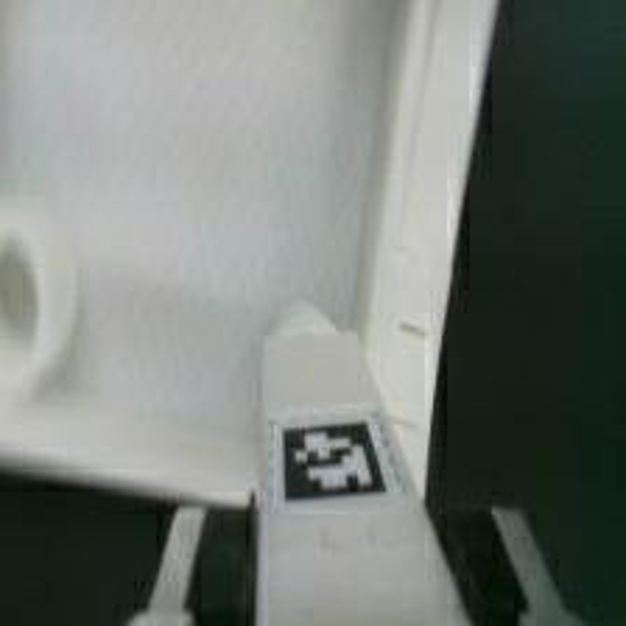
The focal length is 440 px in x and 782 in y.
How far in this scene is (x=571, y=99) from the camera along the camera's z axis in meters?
0.194

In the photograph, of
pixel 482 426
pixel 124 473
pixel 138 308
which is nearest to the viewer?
pixel 124 473

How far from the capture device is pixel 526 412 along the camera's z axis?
0.658ft

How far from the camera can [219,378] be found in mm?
179

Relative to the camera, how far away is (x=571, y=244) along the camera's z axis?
0.199 meters

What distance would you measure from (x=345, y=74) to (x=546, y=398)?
12.3 centimetres

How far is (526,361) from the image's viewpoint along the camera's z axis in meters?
0.199

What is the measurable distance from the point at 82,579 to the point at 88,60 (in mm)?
113

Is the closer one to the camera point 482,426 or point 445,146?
point 445,146

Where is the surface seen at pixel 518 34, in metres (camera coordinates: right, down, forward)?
(0.085, -0.065, 0.188)

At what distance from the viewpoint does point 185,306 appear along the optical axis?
175 mm

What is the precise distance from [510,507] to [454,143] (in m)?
0.103

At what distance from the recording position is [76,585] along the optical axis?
176 mm

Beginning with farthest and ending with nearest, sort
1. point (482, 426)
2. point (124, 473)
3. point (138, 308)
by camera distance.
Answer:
point (482, 426), point (138, 308), point (124, 473)

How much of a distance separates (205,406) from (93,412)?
0.132ft

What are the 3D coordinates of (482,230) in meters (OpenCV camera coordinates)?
(0.071, -0.019, 0.192)

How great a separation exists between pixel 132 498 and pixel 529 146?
186 mm

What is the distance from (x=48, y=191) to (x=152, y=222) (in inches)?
1.45

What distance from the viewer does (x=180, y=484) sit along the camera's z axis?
0.153m

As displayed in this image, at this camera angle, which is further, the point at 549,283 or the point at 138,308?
the point at 549,283

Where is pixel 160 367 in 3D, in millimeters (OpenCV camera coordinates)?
(-62, 13, 175)

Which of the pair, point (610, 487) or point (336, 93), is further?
point (610, 487)

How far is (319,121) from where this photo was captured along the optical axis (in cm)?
17.7
